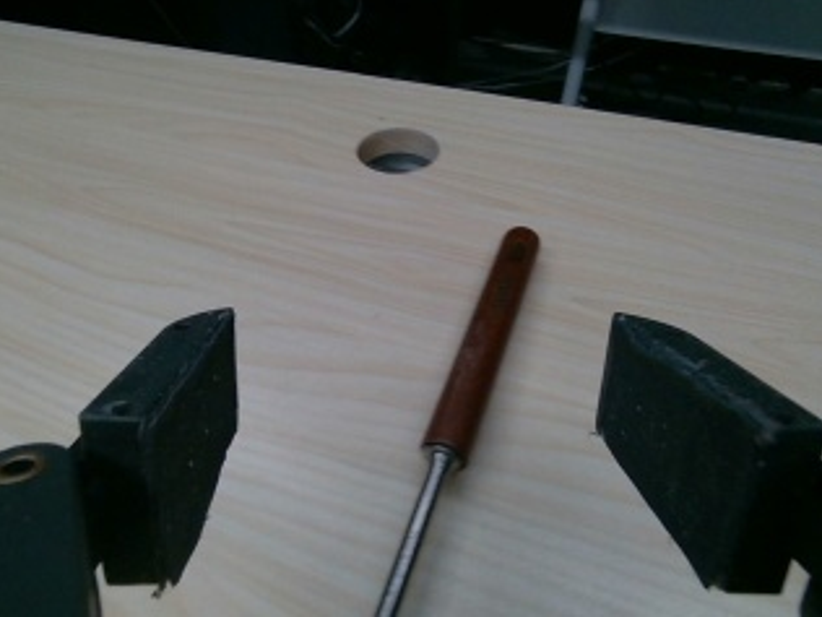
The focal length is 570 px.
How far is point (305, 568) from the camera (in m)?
0.181
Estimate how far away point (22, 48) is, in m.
0.477
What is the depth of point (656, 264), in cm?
26.5
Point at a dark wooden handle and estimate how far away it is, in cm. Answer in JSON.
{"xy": [459, 415], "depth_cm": 19.4}
